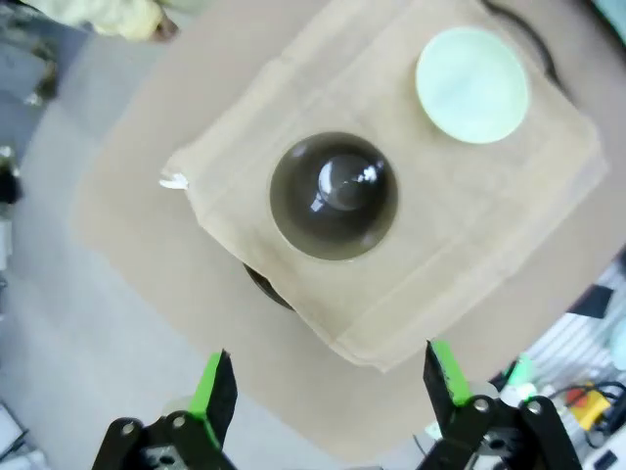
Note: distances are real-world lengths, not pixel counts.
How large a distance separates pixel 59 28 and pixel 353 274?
193.0 centimetres

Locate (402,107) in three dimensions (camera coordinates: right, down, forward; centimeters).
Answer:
(9.5, -14.1, 34.9)

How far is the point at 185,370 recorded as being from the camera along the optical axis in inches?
58.78

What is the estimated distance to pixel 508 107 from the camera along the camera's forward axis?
289mm

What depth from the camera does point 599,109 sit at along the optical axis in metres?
0.31

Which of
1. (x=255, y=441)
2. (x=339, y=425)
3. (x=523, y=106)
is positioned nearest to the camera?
(x=523, y=106)

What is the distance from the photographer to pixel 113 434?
0.08 m

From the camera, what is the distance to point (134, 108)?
0.39 m

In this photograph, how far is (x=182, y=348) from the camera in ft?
4.81

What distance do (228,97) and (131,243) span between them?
0.23 meters

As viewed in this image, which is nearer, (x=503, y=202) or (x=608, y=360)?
(x=503, y=202)

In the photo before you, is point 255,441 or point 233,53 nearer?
point 233,53

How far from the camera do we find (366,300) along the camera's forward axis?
0.40 metres

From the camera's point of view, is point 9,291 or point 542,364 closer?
point 542,364

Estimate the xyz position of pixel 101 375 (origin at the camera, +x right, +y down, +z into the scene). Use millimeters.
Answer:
(-1151, 733, 1604)

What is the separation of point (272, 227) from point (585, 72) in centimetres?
43.5

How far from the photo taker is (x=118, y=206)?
42.5 cm

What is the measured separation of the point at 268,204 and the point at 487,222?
0.24 meters

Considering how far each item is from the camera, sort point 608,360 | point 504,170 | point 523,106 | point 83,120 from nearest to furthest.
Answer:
point 523,106
point 504,170
point 608,360
point 83,120

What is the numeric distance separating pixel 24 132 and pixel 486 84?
80.16 inches

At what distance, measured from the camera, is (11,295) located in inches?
63.81

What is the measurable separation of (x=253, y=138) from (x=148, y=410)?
1790 millimetres

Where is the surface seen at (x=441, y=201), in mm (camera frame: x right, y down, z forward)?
(139, -43, 363)
